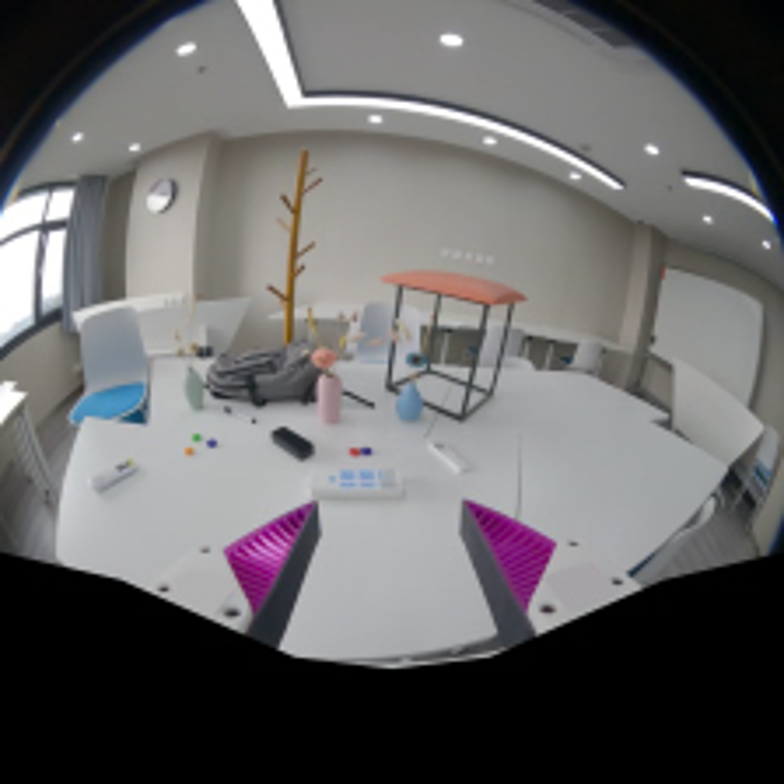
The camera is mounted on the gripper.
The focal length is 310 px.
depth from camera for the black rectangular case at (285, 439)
31.4 inches

